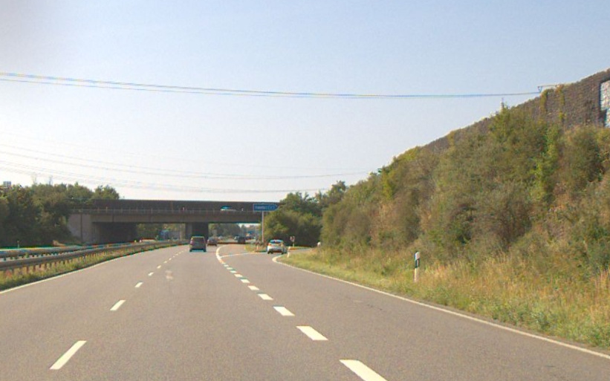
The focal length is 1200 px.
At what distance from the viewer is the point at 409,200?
210 ft

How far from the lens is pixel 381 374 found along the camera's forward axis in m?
13.8

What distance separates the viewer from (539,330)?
21.3 m

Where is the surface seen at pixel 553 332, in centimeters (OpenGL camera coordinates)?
(428, -234, -2107)

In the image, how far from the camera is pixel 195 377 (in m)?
13.0

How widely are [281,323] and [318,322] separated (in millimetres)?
768

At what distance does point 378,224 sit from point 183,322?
5326cm

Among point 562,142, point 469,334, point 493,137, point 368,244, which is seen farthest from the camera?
point 368,244

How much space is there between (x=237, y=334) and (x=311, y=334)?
48.2 inches

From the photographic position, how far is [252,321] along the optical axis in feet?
73.3

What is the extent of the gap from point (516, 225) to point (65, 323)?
2276 cm

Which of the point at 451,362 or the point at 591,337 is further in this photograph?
the point at 591,337

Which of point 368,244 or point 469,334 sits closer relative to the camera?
point 469,334

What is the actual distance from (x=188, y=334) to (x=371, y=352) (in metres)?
3.74

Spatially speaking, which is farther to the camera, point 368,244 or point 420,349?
point 368,244

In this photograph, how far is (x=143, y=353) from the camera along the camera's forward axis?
15.8m

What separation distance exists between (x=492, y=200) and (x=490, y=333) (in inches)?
811

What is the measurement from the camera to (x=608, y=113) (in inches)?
1726

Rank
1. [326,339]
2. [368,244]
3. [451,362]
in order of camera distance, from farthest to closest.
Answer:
[368,244]
[326,339]
[451,362]

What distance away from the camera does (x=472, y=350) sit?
56.0ft

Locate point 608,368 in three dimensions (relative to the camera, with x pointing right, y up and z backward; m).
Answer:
(3.75, -2.11, -15.17)

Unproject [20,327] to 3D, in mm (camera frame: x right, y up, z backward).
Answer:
(-4746, -2174, -19685)

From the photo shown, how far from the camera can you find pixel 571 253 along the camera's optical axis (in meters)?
31.5
